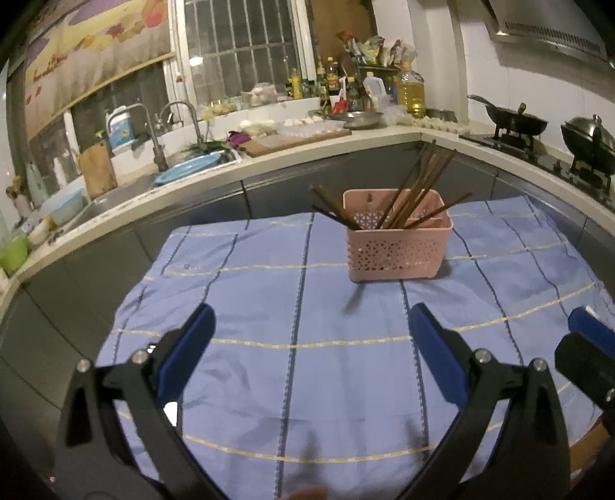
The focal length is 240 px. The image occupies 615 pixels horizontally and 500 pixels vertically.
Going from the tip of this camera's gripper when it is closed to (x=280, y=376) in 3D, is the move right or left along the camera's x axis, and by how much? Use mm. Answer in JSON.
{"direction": "left", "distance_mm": 39}

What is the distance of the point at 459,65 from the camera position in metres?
0.808

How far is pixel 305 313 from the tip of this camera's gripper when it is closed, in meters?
0.215

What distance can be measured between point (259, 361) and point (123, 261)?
2.104 ft

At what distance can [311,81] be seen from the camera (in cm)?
108.1

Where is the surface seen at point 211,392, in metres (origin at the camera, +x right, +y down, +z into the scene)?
(-0.128, 0.190, 0.240)

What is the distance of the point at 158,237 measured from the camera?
0.626 metres

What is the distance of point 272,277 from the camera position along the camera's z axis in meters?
0.399

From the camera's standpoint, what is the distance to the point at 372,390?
0.235 metres

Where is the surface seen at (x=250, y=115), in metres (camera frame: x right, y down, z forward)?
(-0.298, -0.629, 1.017)

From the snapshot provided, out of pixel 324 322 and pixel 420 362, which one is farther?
pixel 324 322

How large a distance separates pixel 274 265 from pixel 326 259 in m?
0.094

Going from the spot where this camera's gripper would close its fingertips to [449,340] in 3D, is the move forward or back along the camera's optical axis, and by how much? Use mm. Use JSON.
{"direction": "back", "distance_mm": 58}

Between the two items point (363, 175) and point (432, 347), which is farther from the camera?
point (363, 175)

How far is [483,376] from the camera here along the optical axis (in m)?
0.052

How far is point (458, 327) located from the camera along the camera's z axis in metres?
0.277

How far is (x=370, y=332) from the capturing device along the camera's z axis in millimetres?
299

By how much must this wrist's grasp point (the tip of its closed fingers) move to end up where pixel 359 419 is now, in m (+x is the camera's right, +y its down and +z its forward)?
(0.054, 0.163, 0.079)

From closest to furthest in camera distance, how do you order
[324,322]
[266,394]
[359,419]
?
[359,419] → [266,394] → [324,322]

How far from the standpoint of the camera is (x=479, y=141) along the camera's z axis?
0.659m

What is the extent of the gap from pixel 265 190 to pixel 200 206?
20.5 centimetres

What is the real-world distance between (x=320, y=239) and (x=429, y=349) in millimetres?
399

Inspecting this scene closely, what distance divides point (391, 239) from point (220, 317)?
279 mm

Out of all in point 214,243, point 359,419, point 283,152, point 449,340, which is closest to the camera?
point 449,340

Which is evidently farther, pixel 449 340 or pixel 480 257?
pixel 480 257

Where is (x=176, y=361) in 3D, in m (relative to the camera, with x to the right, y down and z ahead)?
(-0.048, 0.042, 0.066)

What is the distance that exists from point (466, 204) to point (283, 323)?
1.781 ft
